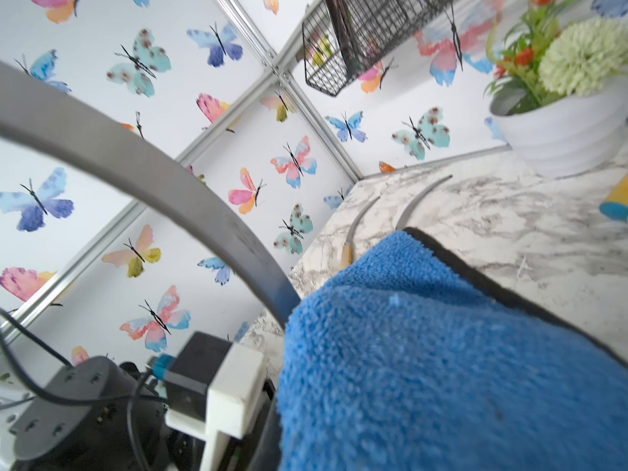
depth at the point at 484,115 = 0.51 m.
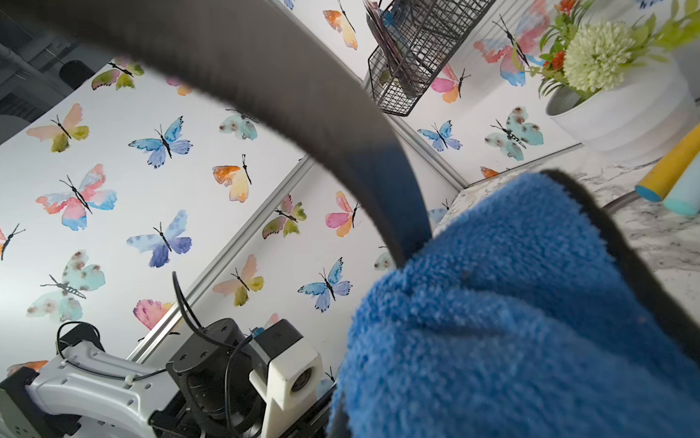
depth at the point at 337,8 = 0.69 m.
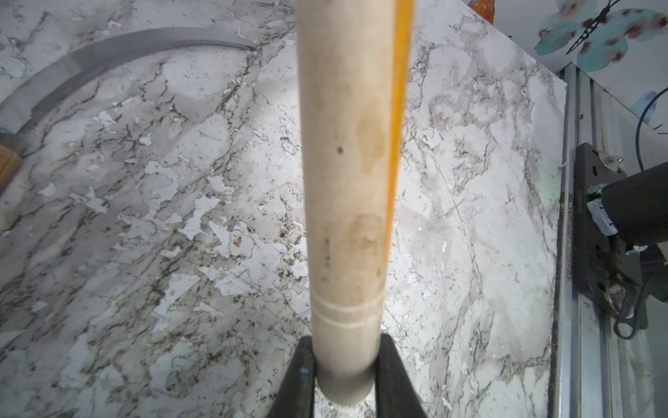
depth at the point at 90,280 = 0.11 m.
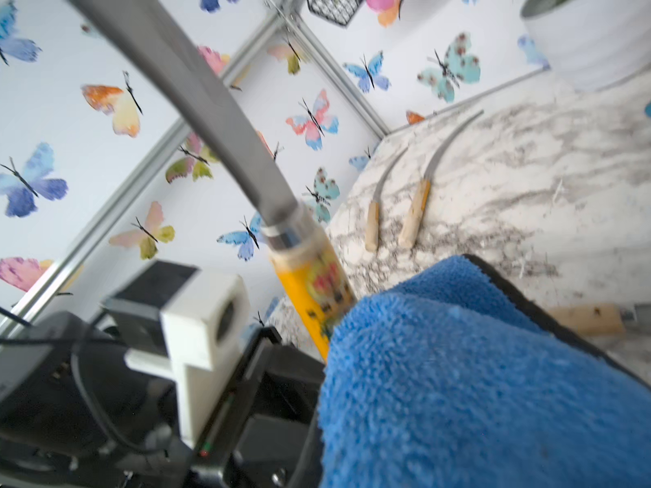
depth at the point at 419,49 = 0.55 m.
